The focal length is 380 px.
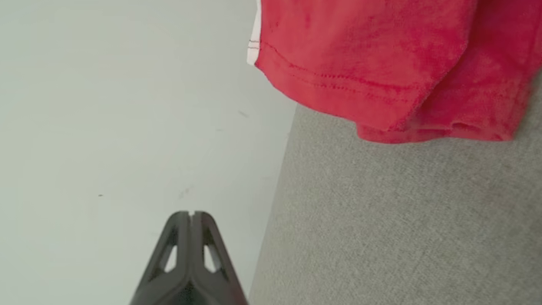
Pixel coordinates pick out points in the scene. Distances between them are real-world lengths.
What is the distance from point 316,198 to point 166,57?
0.390 meters

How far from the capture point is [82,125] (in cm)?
62.0

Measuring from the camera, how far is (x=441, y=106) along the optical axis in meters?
0.167

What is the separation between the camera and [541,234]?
0.488 feet

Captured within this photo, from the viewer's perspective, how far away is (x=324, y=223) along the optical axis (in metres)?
0.320

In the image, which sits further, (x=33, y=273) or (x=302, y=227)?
(x=33, y=273)

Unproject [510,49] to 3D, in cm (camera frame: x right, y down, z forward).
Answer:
(8.5, -3.6, 16.0)

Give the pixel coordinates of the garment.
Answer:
(395, 8)

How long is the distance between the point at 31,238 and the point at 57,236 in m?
0.053

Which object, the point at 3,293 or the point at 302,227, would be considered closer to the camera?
the point at 302,227

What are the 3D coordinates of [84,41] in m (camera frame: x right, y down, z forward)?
(-0.295, -0.177, 0.579)

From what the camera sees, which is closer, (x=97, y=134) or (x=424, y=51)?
(x=424, y=51)

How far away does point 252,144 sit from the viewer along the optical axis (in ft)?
2.236

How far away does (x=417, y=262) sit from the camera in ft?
0.673

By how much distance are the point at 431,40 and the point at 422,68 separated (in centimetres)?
1.0

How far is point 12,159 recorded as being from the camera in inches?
23.94

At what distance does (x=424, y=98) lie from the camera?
0.162 m

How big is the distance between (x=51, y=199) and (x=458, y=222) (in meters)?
0.680
